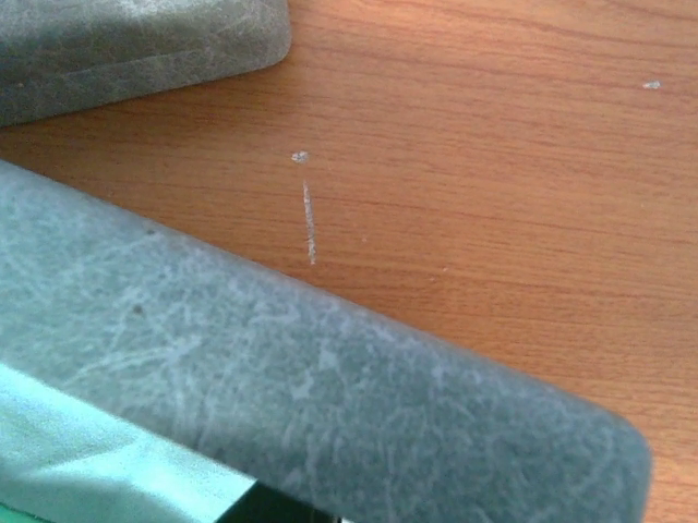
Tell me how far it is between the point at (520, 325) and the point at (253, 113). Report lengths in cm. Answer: approximately 9.7 centimetres
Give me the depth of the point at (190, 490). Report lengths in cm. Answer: approximately 11.1 centimetres
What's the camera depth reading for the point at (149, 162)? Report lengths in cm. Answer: approximately 12.6 centimetres
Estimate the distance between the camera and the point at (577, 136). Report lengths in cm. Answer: approximately 12.0 centimetres
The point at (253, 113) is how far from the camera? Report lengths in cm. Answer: approximately 12.6 centimetres
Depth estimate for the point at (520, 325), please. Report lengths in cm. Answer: approximately 11.7 centimetres
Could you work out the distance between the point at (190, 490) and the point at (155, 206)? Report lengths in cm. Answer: approximately 7.9 centimetres
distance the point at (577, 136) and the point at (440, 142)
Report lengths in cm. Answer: approximately 3.9 centimetres
